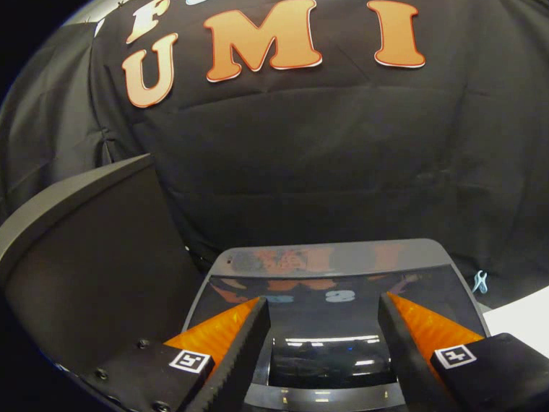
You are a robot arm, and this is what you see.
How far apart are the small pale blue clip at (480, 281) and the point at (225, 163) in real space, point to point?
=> 129.3 cm
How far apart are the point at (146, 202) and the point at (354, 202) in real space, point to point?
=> 67.0 cm
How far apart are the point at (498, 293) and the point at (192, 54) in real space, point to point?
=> 190.8 cm
